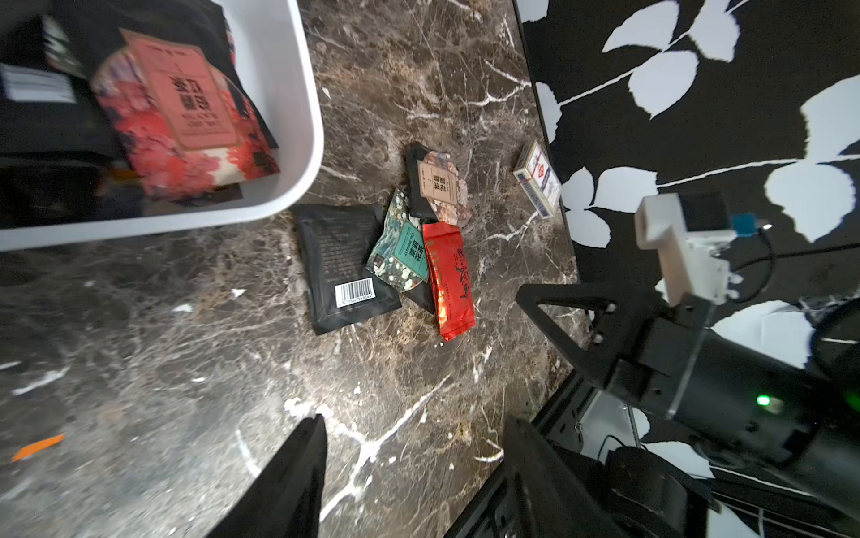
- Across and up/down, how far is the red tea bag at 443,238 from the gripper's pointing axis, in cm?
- 2.1 centimetres right and 2.8 centimetres down
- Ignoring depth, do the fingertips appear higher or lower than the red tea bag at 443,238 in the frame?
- lower
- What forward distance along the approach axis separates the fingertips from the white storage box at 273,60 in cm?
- around 15.6 centimetres
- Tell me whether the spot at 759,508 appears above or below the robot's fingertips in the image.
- below
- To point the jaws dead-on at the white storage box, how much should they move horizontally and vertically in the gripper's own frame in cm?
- 9.2 centimetres left and 10.7 centimetres up
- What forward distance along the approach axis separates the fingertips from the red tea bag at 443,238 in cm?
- around 21.4 centimetres
